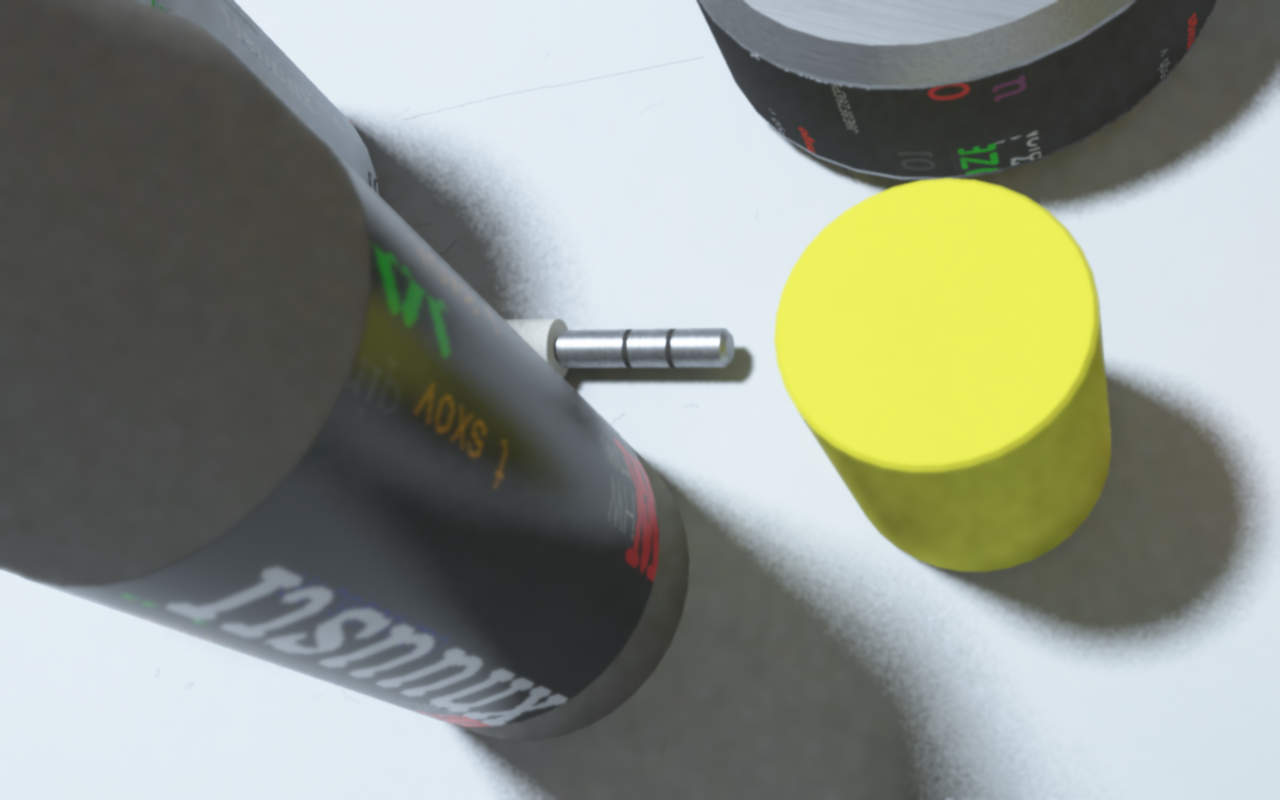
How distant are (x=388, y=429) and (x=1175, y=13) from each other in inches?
5.36

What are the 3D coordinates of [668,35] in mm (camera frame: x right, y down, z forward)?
(5, -67, 252)

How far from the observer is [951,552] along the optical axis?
0.619 ft

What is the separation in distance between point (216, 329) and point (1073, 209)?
0.15 m

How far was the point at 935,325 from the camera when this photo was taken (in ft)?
0.53

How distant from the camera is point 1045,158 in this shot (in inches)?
8.57

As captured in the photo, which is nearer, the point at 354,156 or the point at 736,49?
the point at 736,49

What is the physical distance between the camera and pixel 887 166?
0.22m

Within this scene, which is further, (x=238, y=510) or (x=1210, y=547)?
(x=1210, y=547)

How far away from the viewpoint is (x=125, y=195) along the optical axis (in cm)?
10.2

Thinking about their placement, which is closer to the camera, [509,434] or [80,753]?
[509,434]

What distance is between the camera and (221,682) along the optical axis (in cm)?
23.3

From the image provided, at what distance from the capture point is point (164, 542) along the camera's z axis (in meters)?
0.12

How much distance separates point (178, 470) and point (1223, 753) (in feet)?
0.45

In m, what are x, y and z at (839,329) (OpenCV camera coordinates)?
(0.024, -0.009, 0.167)

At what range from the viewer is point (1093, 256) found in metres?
0.21

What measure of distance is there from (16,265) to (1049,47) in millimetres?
142
